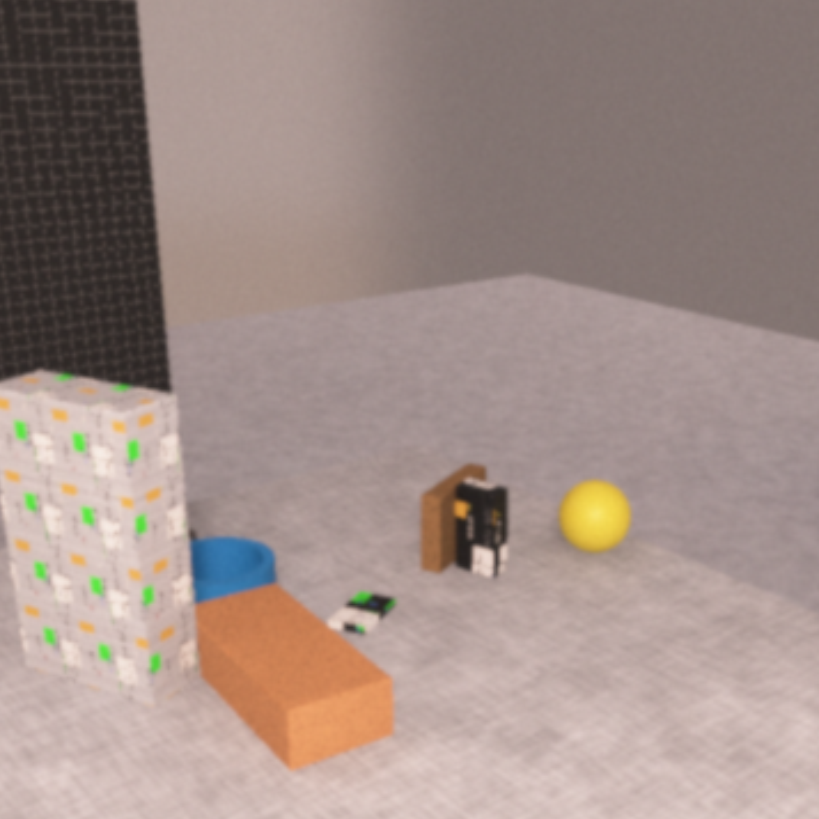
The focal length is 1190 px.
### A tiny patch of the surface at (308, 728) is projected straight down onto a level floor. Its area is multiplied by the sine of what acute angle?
0°

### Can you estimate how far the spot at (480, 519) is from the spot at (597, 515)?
10.8cm

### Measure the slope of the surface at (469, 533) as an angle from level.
90°

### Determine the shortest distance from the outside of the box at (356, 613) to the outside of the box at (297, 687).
3.6cm

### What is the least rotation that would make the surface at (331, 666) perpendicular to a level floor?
90°

